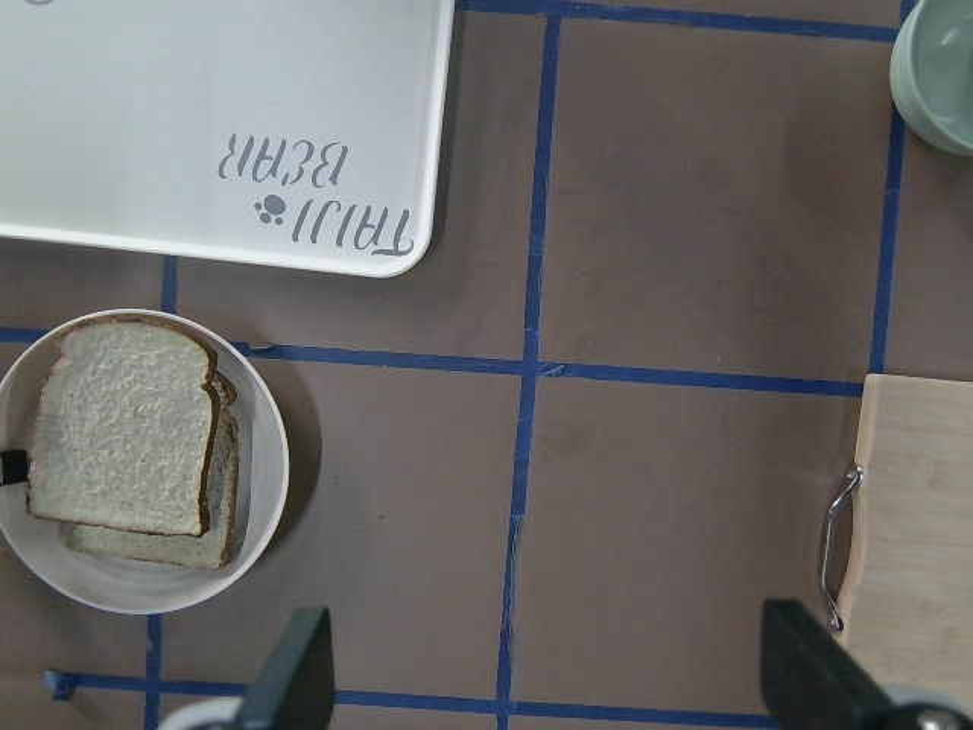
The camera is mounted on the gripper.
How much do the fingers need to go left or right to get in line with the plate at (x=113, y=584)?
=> left by 10.3in
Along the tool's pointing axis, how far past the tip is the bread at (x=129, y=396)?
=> 10.8in
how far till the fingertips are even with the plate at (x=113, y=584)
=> 11.6in
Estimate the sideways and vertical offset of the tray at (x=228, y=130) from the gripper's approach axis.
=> left by 7.2in; up by 7.0in
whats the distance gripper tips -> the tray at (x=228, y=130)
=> 16.2in
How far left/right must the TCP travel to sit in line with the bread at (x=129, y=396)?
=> left by 9.2in
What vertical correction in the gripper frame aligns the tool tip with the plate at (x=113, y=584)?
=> down by 4.8in
